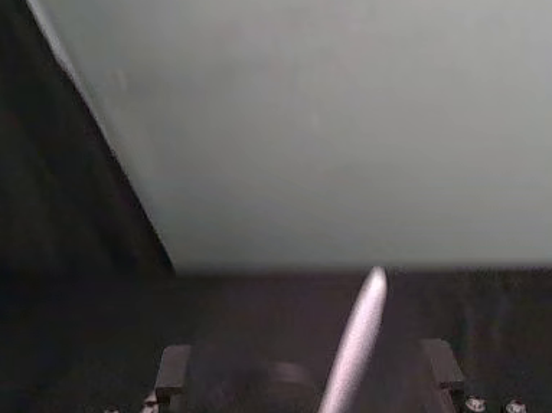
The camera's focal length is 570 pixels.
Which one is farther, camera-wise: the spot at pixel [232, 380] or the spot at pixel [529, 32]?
the spot at pixel [529, 32]

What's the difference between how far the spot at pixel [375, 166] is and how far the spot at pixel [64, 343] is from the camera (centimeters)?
21.5 centimetres

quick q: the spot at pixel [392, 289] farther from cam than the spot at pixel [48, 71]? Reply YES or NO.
NO

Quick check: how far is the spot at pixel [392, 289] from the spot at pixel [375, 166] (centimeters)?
36.4 centimetres

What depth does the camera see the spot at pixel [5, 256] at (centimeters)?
99.2 centimetres

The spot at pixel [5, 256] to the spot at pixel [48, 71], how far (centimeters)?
33.3 centimetres

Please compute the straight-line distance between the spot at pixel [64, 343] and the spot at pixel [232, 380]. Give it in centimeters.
23.6 centimetres

